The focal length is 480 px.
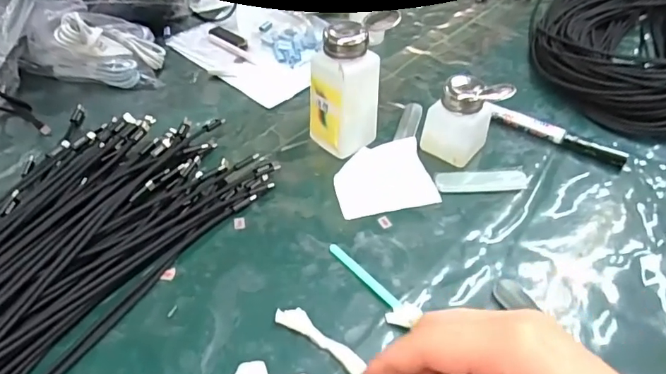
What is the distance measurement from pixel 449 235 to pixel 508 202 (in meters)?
0.076

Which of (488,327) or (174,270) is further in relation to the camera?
(174,270)

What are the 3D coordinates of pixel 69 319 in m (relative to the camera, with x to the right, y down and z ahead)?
(-0.194, 0.098, 0.356)

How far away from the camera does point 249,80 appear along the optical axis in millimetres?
597

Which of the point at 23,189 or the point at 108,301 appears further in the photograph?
the point at 23,189

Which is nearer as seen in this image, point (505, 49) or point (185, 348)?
point (185, 348)

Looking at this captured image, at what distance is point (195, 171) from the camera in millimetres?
448

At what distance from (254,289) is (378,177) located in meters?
0.163

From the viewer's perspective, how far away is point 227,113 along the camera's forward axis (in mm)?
548

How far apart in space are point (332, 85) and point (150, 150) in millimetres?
183

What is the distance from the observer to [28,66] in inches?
23.77

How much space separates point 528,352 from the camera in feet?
0.563

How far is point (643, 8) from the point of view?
0.699m

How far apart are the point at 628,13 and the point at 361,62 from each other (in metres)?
0.491

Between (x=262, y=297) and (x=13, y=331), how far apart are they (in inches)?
6.76

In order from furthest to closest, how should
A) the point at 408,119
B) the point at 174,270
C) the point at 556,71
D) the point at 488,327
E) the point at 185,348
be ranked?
the point at 556,71
the point at 408,119
the point at 174,270
the point at 185,348
the point at 488,327

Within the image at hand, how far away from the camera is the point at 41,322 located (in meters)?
0.346

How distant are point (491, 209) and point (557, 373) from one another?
0.945 feet

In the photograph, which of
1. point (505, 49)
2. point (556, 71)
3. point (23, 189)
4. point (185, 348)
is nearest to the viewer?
point (185, 348)

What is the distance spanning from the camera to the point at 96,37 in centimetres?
56.8

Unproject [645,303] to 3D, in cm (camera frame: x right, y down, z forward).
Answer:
(24.4, 9.1, 37.6)

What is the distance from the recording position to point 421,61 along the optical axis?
24.54 inches

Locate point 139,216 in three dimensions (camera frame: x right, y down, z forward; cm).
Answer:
(-16.4, 2.5, 41.0)
